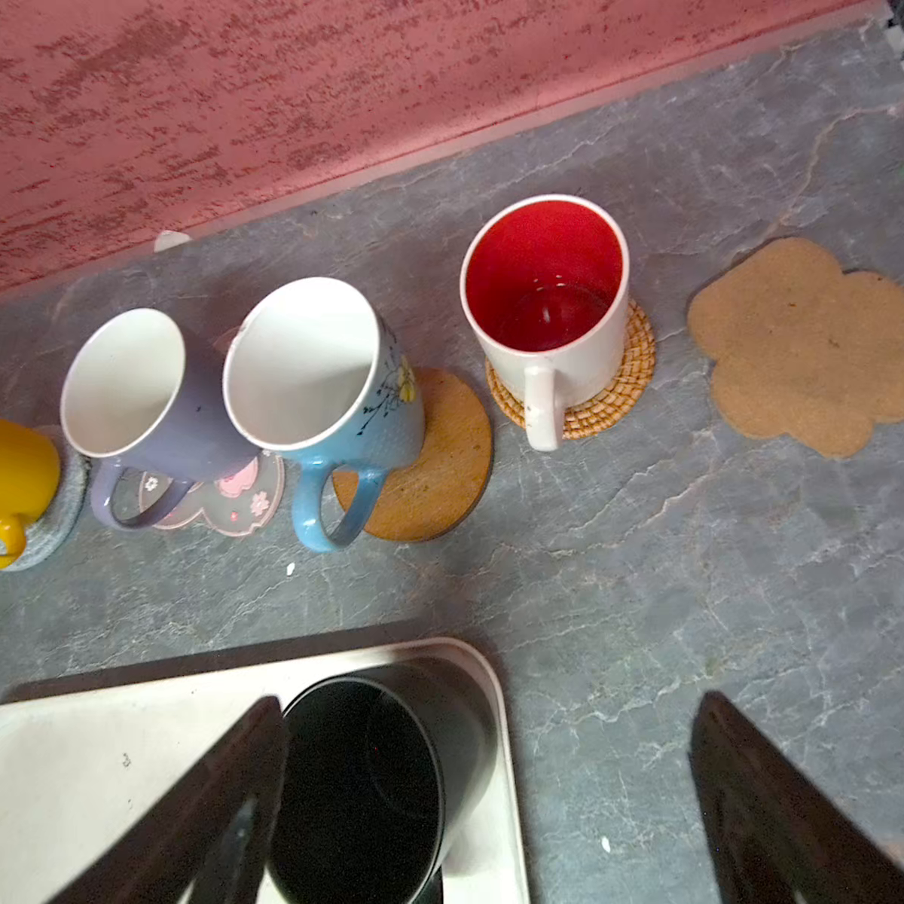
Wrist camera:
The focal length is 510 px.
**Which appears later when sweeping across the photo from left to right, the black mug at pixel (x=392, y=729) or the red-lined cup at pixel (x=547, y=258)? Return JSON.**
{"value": "the red-lined cup"}

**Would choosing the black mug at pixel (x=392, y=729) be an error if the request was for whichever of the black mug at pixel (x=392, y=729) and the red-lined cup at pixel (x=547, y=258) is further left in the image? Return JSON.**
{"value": "no"}

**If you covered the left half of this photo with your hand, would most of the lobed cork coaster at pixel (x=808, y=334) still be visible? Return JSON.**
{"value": "yes"}

